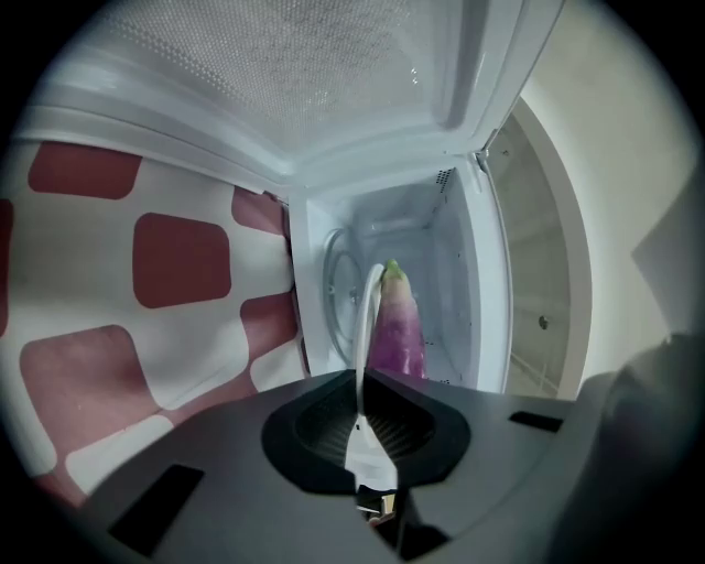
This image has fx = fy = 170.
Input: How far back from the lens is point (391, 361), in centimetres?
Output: Approximately 11.7 cm
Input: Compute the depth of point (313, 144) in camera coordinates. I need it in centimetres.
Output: Approximately 11.6 cm
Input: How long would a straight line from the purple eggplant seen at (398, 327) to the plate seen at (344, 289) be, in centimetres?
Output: Approximately 15.6 cm
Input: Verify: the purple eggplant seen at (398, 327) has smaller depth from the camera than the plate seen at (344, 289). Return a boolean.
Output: True
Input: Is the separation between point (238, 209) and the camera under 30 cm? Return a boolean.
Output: True
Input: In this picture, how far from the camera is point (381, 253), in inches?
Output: Approximately 16.5 in
